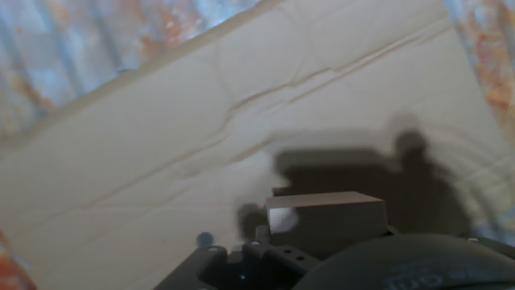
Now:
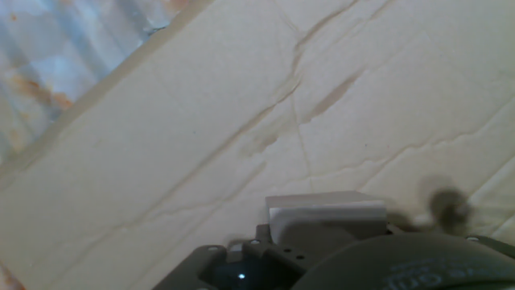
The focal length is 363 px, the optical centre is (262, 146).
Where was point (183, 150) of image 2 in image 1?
[129, 165]
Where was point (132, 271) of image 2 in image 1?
[77, 238]
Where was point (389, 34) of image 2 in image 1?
[300, 118]
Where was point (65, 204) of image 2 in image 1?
[37, 181]
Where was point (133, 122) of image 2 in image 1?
[96, 136]
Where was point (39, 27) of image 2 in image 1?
[38, 43]
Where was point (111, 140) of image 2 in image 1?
[78, 145]
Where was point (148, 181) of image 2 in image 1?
[99, 180]
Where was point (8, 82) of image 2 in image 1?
[8, 80]
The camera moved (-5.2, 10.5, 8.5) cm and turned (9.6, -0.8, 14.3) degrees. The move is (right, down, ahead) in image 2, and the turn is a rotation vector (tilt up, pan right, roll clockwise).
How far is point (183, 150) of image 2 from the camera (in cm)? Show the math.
Match in image 1: (129, 165)
Lens distortion: small
With the camera's turn undone = (129, 165) rotated by (-9.6, 0.8, -14.3) degrees = (147, 259)
Shift in y = 259 - 150 = 109 px
Pixels from centre = 259 - 146 = 113 px
Depth = (focal length * move down - pixels from centre * move ahead) / shift = (363 * 10.5 - 113 * 8.5) / 109 = (3811.5 - 960.5) / 109 = 2851 / 109 = 26.2 cm
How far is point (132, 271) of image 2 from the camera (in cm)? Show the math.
Match in image 1: (77, 238)
Lens distortion: small
With the camera's turn undone = (77, 238) rotated by (-9.6, 0.8, -14.3) degrees = (109, 351)
Shift in y = 351 - 271 = 80 px
Pixels from centre = 351 - 146 = 205 px
Depth = (focal length * move down - pixels from centre * move ahead) / shift = (363 * 10.5 - 205 * 8.5) / 80 = (3811.5 - 1742.5) / 80 = 2069 / 80 = 25.9 cm
